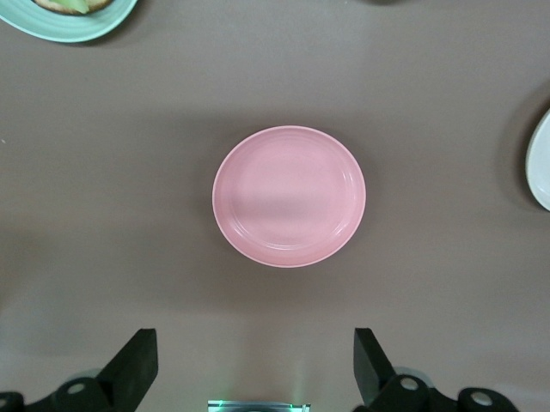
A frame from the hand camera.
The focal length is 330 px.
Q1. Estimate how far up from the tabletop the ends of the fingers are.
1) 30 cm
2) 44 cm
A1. 1)

